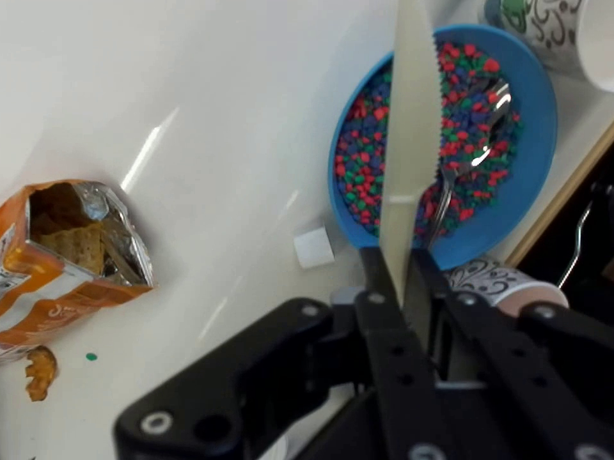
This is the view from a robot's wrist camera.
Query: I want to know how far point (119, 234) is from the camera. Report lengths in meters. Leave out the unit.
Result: 0.32
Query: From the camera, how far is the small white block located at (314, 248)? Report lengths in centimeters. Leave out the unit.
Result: 37
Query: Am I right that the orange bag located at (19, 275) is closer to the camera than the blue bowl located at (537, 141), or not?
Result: Yes
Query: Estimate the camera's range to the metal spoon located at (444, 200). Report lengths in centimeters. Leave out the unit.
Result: 32
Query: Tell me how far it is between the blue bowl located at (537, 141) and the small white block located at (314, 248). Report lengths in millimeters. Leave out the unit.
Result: 178
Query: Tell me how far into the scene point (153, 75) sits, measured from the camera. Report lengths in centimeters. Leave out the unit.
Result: 31
